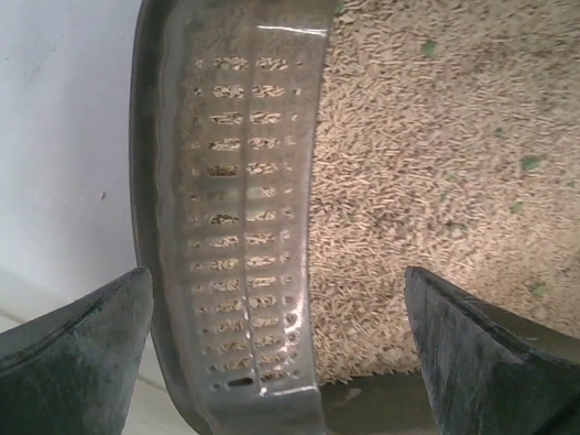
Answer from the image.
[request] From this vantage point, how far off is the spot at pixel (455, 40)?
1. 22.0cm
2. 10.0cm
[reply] 1
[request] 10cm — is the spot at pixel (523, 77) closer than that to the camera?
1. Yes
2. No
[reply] 2
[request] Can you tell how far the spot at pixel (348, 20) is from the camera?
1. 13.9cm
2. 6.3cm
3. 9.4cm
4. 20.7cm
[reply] 4
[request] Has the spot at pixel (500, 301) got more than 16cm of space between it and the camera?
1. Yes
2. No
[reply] 1
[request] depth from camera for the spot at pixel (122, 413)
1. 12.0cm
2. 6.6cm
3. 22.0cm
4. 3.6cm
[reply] 1
